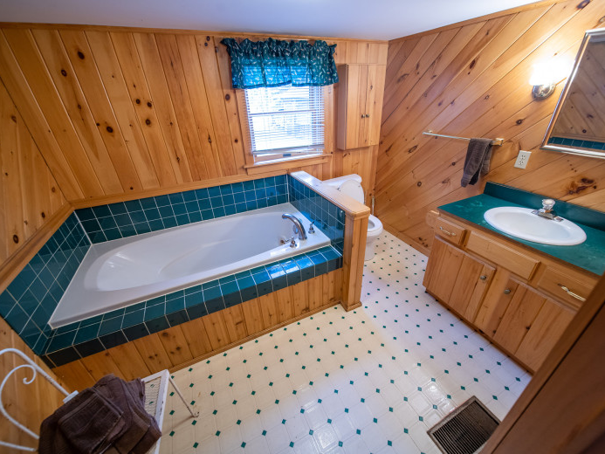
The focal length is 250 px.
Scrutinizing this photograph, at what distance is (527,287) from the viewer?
1.33m

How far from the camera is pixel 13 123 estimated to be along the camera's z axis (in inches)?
56.4

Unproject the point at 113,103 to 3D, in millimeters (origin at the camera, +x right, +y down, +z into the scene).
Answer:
(-1278, -836, 1667)

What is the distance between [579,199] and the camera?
1442mm

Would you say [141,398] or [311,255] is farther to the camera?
[311,255]

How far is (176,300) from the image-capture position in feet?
4.80

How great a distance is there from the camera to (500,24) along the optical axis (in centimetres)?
159

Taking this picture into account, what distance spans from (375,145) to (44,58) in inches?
104

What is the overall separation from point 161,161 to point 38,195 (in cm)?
73

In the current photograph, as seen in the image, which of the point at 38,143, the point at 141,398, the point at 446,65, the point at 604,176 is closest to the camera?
the point at 141,398

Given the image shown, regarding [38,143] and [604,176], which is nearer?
[604,176]

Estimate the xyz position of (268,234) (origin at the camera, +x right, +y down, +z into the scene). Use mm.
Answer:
(-332, 74, 2400)

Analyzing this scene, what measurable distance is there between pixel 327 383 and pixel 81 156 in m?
2.24

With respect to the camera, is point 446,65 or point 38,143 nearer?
point 38,143

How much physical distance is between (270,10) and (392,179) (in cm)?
192

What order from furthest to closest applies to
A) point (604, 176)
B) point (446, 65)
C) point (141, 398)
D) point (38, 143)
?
point (446, 65)
point (38, 143)
point (604, 176)
point (141, 398)

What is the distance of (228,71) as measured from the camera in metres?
1.87

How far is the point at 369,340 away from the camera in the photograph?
5.71 ft

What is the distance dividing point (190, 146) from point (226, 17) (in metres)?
0.91

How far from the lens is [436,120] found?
6.98ft

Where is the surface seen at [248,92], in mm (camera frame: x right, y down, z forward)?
(-437, -1080, 1987)

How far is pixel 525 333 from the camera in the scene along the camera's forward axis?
1.40m

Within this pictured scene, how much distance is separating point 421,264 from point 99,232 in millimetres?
2852
